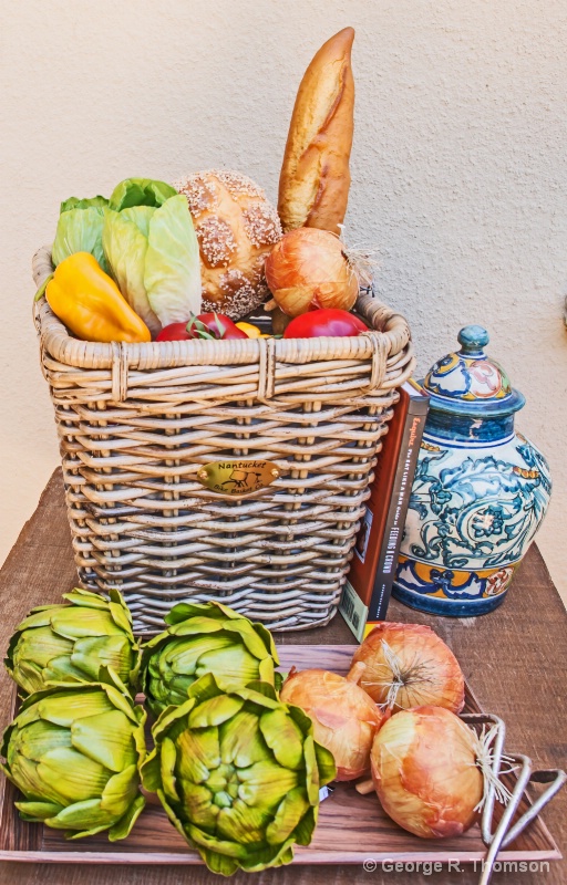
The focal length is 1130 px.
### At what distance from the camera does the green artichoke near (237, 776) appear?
77.6 cm

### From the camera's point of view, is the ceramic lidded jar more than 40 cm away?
yes

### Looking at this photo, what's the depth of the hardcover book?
100.9 cm

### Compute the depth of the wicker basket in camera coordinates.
92.0 cm

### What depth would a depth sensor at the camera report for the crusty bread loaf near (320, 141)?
107.9 cm

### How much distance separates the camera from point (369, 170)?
129.0 cm

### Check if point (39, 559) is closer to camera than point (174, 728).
no

